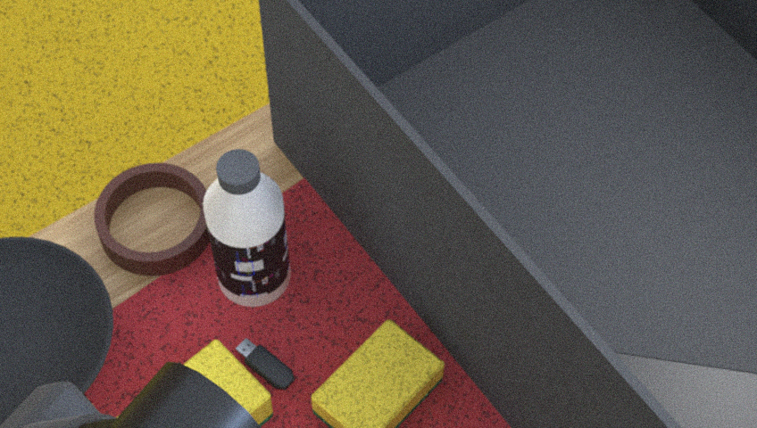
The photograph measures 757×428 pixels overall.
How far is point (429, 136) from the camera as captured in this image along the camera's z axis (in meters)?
1.118

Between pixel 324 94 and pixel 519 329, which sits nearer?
pixel 519 329

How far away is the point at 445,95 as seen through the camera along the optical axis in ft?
3.742

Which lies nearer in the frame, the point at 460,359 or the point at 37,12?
the point at 460,359

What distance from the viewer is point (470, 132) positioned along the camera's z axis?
3.677 ft

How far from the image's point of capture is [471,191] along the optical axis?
1.090 metres

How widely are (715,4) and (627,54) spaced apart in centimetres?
9.2

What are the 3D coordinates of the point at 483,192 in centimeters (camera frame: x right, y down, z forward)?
(8.7, -1.8, 108.9)

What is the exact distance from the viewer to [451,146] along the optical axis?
1113 mm

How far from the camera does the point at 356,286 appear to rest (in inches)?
41.06

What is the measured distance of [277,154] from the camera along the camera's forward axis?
1.111 m

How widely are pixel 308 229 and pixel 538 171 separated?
0.652 feet

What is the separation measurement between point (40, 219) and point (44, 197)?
3.6 cm

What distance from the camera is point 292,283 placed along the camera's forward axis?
3.426ft

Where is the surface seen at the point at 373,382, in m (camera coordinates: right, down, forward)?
(-0.004, 0.123, 0.968)

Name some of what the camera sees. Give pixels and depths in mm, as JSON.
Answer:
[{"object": "plug", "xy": [266, 365], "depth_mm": 997}, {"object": "sponge", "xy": [378, 382], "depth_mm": 968}]

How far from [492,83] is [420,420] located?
321 millimetres

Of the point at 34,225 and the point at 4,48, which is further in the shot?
the point at 4,48
